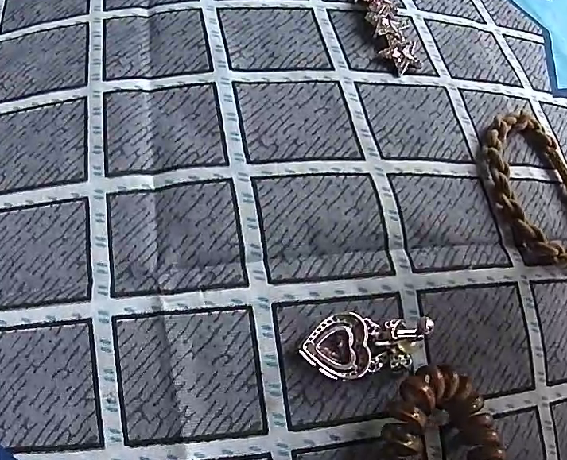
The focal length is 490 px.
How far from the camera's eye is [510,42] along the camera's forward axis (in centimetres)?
20.2

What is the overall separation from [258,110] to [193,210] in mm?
43

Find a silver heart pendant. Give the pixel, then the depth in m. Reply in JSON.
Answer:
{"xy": [343, 347], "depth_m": 0.127}

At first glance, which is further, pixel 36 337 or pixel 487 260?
pixel 487 260

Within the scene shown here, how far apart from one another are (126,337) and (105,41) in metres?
0.110

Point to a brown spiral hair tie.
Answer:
(409, 450)

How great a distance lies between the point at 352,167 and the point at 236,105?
42mm

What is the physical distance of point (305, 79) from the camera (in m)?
0.167

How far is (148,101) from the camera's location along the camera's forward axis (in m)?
0.154

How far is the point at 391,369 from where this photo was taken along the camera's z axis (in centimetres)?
12.8

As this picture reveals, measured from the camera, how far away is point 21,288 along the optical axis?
12.3 cm

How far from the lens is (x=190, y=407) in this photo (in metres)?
0.117

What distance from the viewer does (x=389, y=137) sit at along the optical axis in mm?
162

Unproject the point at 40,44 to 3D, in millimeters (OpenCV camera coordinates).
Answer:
(-87, -74, 160)

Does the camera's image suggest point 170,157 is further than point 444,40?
No

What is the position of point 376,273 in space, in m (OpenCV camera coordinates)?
(0.027, 0.012, 0.140)

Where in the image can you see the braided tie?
[533,188]

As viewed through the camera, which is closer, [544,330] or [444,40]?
[544,330]

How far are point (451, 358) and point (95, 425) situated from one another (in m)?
0.101

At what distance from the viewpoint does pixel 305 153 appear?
0.153m
